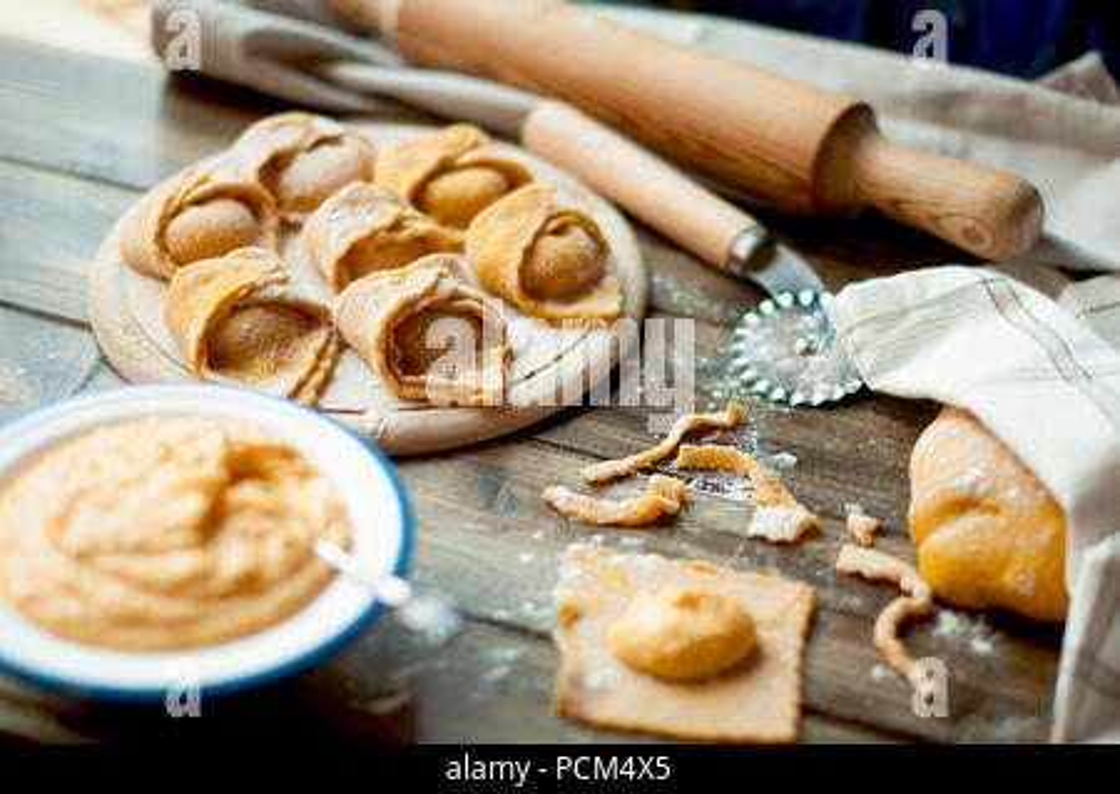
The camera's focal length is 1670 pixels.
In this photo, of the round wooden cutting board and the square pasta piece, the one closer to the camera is the square pasta piece.
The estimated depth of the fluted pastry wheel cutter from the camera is six hundred eighty-four millimetres.
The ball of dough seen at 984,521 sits five hundred forty-seven millimetres from the camera.
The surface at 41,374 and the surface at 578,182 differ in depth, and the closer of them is the surface at 41,374.
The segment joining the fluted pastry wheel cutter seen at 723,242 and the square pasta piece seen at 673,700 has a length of two hundred thirty-three millimetres.
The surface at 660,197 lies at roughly seven hundred six millimetres from the camera.
